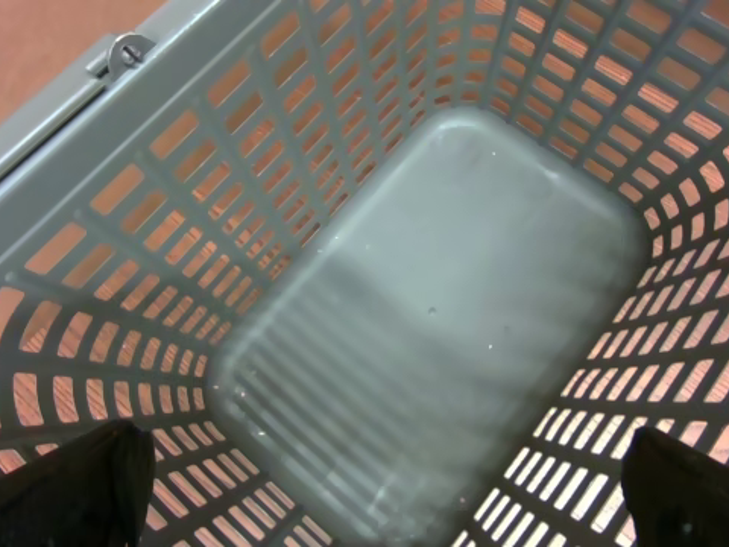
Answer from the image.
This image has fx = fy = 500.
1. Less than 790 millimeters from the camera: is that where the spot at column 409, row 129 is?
Yes.
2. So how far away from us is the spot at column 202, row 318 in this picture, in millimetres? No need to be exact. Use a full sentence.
The spot at column 202, row 318 appears at a camera distance of 351 millimeters.
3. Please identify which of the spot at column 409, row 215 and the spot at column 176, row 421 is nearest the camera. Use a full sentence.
Of the spot at column 409, row 215 and the spot at column 176, row 421, the camera is closer to the spot at column 176, row 421.
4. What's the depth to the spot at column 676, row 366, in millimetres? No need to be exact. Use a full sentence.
The spot at column 676, row 366 lies at roughly 254 millimeters from the camera.
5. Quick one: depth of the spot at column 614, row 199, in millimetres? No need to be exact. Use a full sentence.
The estimated depth of the spot at column 614, row 199 from the camera is 423 millimeters.
